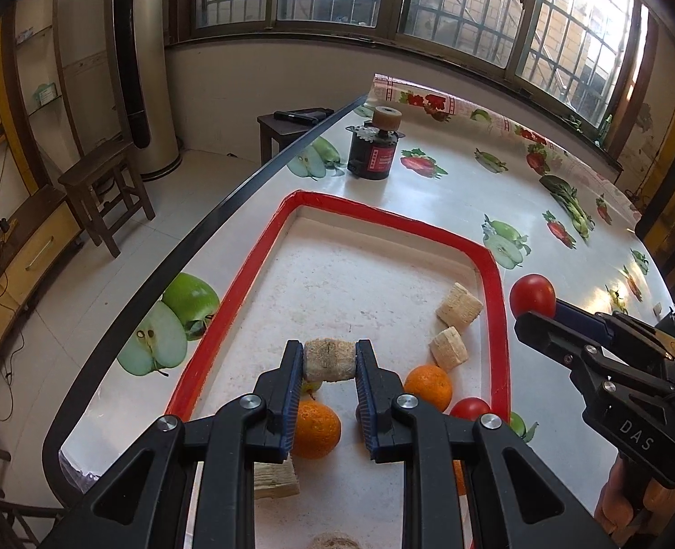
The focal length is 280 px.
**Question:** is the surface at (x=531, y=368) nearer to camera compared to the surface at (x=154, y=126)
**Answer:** yes

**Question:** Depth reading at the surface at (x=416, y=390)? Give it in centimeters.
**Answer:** 15.4

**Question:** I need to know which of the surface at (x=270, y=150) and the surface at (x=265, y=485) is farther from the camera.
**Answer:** surface at (x=270, y=150)

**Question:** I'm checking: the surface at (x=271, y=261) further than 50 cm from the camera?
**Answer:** no

